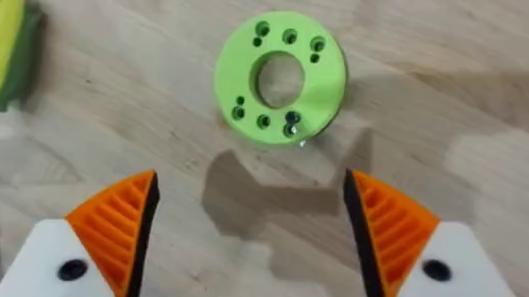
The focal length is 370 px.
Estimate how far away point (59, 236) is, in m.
0.150
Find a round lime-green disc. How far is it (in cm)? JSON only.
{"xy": [281, 32], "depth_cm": 25.0}
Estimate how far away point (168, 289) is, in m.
0.314
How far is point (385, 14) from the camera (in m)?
0.254
